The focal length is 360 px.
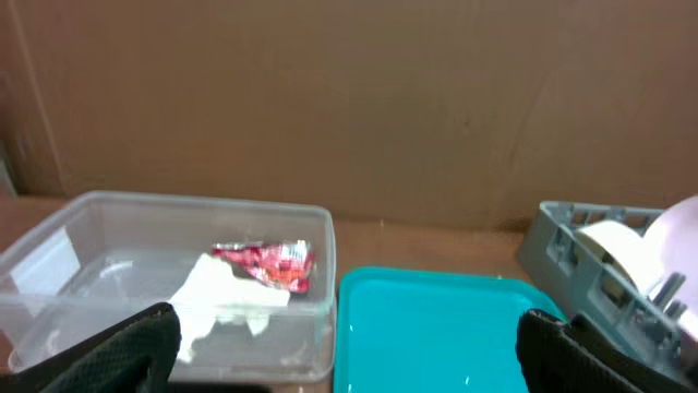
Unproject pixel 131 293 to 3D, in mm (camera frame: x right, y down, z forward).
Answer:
(-272, 119, 438)

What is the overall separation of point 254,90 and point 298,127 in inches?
3.40

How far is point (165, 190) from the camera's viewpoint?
2.040 feet

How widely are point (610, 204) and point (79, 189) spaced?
38.39 inches

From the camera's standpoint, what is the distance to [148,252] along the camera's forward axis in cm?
48.7

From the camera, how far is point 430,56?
0.525m

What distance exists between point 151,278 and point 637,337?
0.592m

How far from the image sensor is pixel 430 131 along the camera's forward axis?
0.584 meters

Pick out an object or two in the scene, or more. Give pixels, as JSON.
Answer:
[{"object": "clear bin", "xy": [164, 272]}]

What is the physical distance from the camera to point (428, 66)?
0.532 metres

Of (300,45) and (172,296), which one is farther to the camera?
(300,45)

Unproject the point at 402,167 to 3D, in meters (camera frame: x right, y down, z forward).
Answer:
(0.092, -0.052, 0.615)

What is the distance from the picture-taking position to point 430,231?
65.8 centimetres

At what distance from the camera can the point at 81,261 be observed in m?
0.437

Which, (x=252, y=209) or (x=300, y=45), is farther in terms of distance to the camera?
(x=300, y=45)

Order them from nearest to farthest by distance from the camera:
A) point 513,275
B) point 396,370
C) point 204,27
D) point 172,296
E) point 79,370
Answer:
point 79,370, point 396,370, point 172,296, point 204,27, point 513,275

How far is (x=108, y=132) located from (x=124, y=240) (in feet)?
0.674

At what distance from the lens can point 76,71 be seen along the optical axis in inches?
20.56
